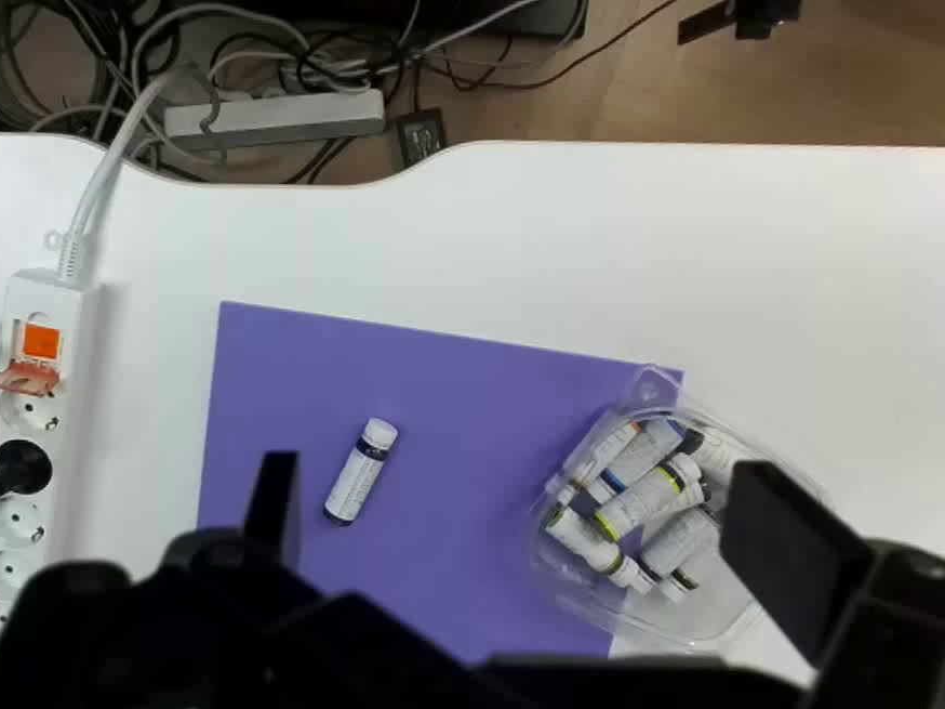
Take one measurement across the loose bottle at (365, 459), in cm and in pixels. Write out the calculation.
Real size ≈ 8.1 cm
Edges: (335, 522), (385, 421)
Apparent size = √((385 − 335)² + (522 − 421)²) = 113 px
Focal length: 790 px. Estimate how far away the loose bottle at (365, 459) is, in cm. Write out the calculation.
Distance = focal length × real size ÷ apparent size = 790 × 8.1 ÷ 113 = 56.6 cm
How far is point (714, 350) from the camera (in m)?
0.556
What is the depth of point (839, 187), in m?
0.527
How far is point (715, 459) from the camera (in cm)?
55.2
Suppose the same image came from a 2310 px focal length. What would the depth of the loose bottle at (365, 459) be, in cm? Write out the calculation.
Distance = focal length × real size ÷ apparent size = 2310 × 8.1 ÷ 113 = 165.6 cm
